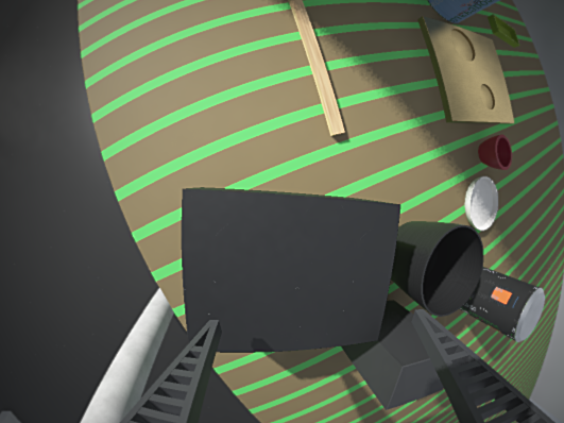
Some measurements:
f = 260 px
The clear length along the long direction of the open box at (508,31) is 2.9 inches.
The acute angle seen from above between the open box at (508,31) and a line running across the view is 5°.
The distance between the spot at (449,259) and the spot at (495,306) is 3.1 inches.
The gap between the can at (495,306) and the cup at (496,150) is 5.1 inches.
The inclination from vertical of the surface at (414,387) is 90°.
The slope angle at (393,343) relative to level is 90°.
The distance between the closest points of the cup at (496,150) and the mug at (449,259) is 4.7 inches.
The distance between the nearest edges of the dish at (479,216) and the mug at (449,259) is 2.4 inches.
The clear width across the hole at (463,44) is 2.0 inches.
